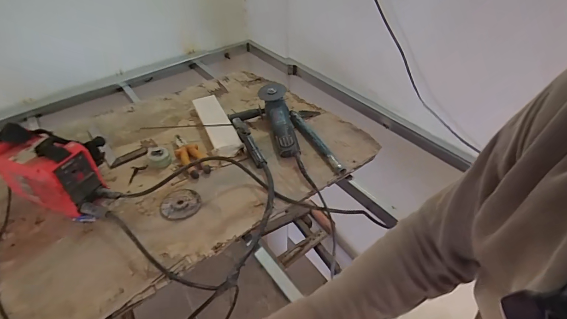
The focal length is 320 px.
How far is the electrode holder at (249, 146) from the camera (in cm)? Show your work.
Edge pixels: (236, 117), (262, 167)
Real size: about 16.4 cm
Size in pixels = sqrt((262 - 236)^2 + (167 - 117)^2) = 56 px
Depth = focal length * real size / size in pixels = 320 * 16.4 / 56 = 93.7 cm
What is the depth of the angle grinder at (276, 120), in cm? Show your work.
Edge pixels: (269, 83), (293, 156)
Real size: about 23.1 cm
Size in pixels = sqrt((293 - 269)^2 + (156 - 83)^2) = 77 px
Depth = focal length * real size / size in pixels = 320 * 23.1 / 77 = 96.0 cm
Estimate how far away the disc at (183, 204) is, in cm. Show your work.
Edge pixels: (160, 204), (201, 204)
Real size: about 10.1 cm
Size in pixels = 201 - 160 = 41 px
Depth = focal length * real size / size in pixels = 320 * 10.1 / 41 = 78.8 cm
